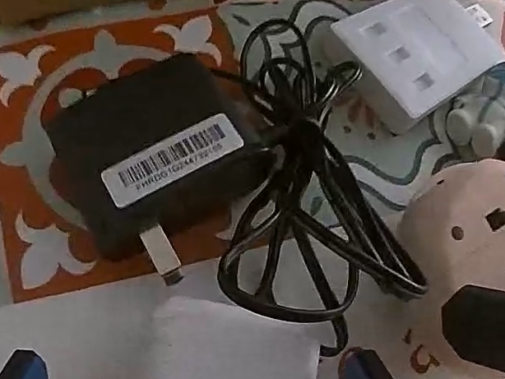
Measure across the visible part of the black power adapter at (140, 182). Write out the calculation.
Physical size ≈ 5.1 cm
Edge pixels: (83, 216), (245, 120)
Apparent size = √((245 − 83)² + (216 − 120)²) = 188 px
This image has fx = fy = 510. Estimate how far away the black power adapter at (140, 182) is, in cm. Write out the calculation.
Depth = focal length × physical size / apparent size = 510 × 5.1 / 188 = 13.8 cm
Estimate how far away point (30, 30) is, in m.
0.180
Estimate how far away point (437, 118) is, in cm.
18.6
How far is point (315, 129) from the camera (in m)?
0.146
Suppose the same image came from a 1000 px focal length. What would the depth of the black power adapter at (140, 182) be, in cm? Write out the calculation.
Depth = focal length × physical size / apparent size = 1000 × 5.1 / 188 = 27.1 cm
